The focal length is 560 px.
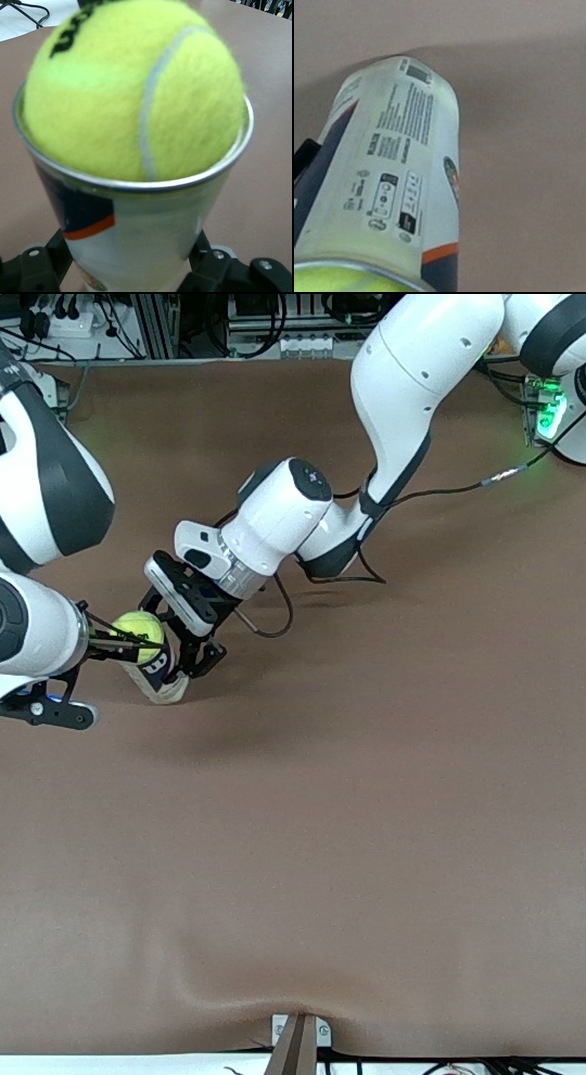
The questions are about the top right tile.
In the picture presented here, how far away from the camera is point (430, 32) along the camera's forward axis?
0.343m

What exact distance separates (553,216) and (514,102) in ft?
0.323

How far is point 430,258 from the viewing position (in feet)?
0.623

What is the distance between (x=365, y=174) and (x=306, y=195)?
2.1 cm

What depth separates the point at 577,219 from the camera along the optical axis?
1.335 feet

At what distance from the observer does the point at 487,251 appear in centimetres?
42.2

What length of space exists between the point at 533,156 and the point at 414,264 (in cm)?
21.6

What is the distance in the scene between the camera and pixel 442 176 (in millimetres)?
245

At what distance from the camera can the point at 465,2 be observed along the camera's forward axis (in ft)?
1.092

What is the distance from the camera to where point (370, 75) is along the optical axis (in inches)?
12.43

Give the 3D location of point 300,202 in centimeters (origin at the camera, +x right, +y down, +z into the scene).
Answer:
(-4.8, 1.9, 20.8)

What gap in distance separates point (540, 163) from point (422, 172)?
0.567ft

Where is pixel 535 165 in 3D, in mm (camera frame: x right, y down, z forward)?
(67, 14, 386)

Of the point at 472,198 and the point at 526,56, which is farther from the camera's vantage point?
the point at 472,198

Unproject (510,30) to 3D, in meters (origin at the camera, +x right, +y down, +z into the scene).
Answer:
(0.044, -0.072, 0.340)

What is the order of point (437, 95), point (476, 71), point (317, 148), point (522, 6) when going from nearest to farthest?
point (317, 148), point (437, 95), point (522, 6), point (476, 71)

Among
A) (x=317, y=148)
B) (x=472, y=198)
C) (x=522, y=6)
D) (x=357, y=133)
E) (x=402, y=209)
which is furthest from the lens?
(x=472, y=198)

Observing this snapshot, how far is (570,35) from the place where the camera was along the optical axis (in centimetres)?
34.0

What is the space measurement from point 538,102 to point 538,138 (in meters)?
0.027

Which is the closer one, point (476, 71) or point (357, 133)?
point (357, 133)

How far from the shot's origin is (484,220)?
1.341 ft

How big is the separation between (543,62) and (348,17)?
122 millimetres
